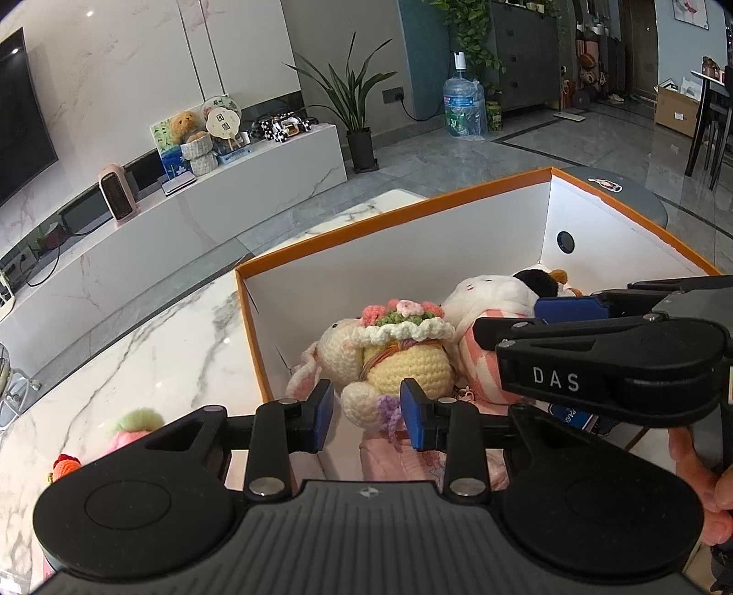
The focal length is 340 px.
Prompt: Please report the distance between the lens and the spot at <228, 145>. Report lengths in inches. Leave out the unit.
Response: 50.3

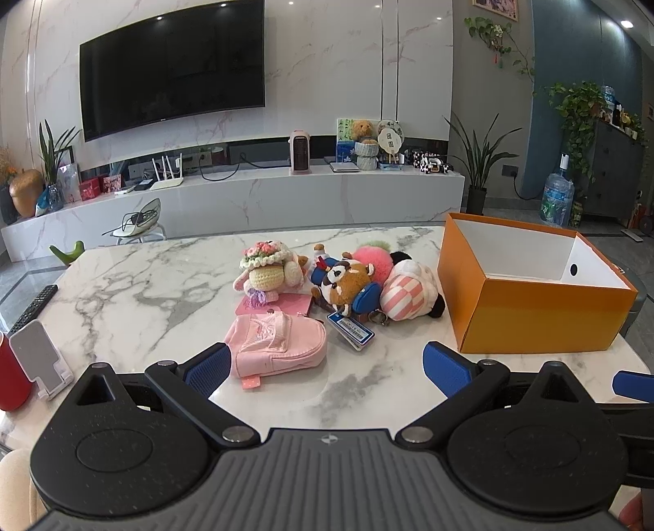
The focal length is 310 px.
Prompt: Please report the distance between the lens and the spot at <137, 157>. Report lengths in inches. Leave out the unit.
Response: 62.3

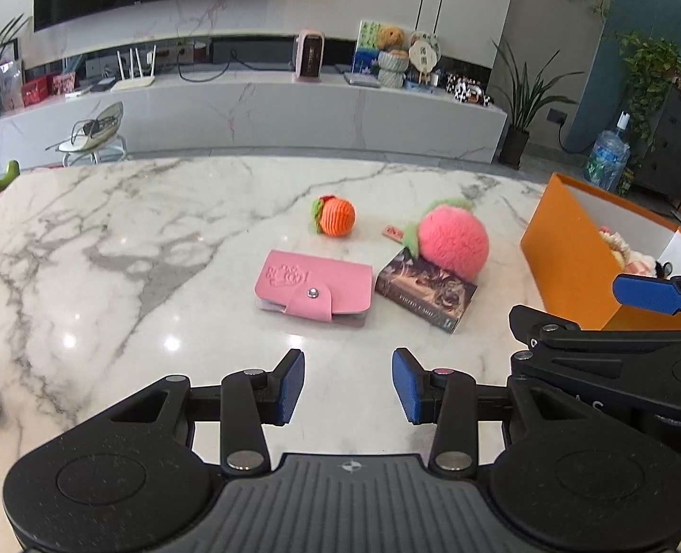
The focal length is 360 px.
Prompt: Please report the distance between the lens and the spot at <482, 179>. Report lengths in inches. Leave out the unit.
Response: 23.2

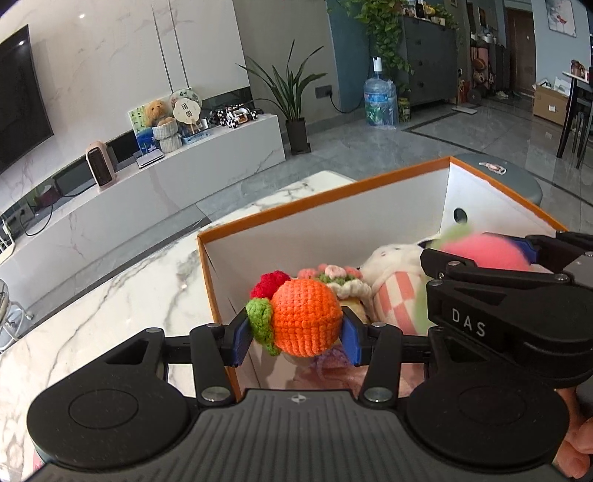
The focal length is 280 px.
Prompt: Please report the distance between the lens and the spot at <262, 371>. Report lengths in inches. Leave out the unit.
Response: 9.3

